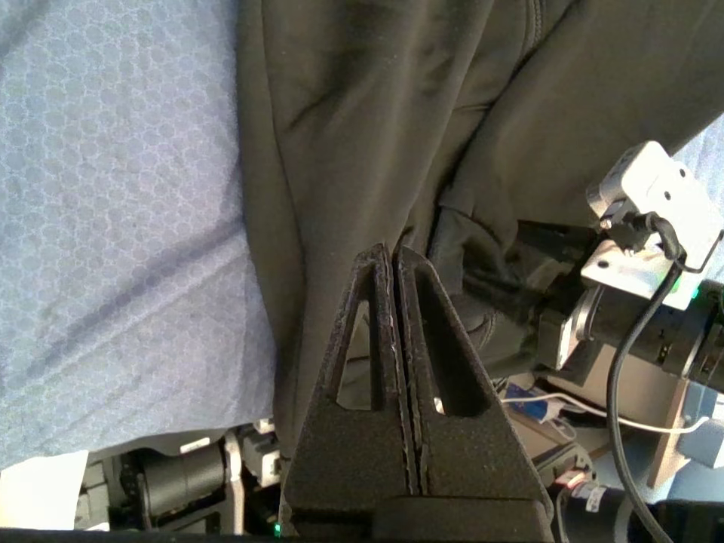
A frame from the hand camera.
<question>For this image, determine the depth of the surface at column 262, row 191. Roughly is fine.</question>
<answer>235 mm</answer>
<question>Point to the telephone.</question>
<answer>I don't see any telephone in this image.</answer>
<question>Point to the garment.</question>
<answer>column 392, row 114</answer>
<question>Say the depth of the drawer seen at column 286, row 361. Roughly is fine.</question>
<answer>I can't see the drawer here.</answer>
